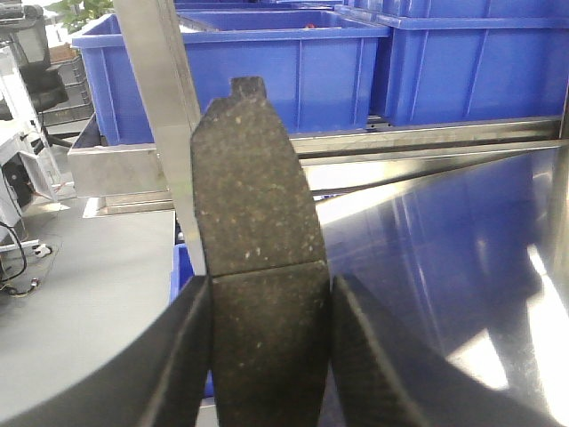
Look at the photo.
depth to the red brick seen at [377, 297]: Not in view
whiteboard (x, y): Not in frame
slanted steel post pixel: [161, 107]
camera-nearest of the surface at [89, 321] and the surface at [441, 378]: The surface at [441, 378]
